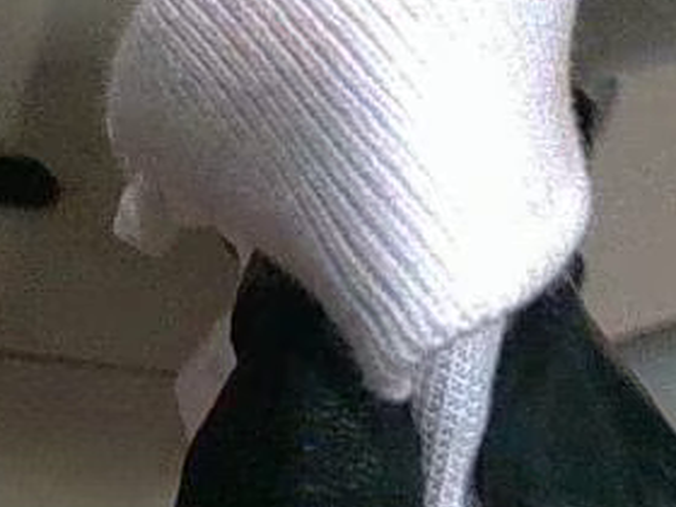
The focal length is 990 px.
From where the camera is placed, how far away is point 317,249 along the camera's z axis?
0.063m

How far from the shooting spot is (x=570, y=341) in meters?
0.066

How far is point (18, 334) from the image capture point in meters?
0.850

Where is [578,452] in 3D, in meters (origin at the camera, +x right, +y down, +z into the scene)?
(0.015, 0.013, 0.062)

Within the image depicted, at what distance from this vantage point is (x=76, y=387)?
0.838 metres

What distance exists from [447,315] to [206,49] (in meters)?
0.023

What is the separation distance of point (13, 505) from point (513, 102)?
833 mm

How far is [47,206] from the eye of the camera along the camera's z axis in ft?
2.915

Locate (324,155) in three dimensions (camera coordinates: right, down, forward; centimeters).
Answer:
(-0.1, -0.6, 6.1)

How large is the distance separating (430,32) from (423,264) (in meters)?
0.014

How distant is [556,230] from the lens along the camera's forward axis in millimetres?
64

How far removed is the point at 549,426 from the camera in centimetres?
6.3

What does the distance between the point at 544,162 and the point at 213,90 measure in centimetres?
2.2

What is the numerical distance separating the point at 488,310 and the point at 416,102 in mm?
14

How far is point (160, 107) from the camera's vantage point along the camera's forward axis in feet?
0.222

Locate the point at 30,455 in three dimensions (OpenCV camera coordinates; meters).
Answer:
(-0.259, 0.170, 0.826)

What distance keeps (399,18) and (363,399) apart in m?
0.025

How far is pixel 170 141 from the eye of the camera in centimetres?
6.9
